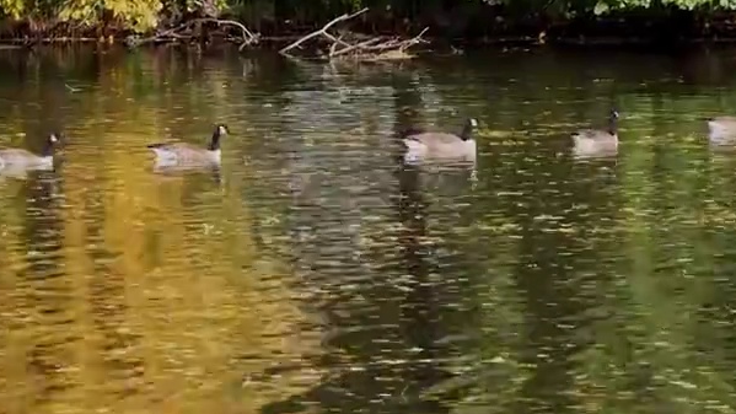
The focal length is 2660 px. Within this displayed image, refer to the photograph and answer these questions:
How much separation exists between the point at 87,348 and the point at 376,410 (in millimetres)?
3460

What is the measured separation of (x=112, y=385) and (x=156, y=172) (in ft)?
43.0

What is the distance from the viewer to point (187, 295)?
25.2 m

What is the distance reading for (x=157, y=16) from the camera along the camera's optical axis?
56471mm

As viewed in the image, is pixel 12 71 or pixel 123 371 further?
pixel 12 71

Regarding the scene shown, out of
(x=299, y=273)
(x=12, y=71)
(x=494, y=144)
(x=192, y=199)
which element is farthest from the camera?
(x=12, y=71)

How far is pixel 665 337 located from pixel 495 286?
9.65 ft

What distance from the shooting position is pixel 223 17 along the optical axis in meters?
57.5

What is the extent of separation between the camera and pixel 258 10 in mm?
57692

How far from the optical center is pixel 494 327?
924 inches

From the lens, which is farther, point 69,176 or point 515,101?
point 515,101

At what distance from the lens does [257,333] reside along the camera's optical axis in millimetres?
23266

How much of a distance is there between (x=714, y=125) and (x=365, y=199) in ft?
25.5

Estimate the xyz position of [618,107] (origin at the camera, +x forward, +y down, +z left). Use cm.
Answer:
(4259, -160, -402)

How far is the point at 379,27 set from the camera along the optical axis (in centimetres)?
5785

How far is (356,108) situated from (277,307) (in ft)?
60.1

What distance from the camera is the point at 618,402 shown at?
67.0 ft

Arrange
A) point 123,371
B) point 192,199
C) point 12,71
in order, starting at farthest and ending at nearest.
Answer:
point 12,71 > point 192,199 > point 123,371

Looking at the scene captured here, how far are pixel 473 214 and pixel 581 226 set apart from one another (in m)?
1.61

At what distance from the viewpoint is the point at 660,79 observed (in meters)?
48.0

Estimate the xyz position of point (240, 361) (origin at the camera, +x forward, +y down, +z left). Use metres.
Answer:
(22.10, 1.28, 1.05)

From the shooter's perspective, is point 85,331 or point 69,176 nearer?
point 85,331

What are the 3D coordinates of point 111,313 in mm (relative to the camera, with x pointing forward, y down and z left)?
(24210, 963, 2317)
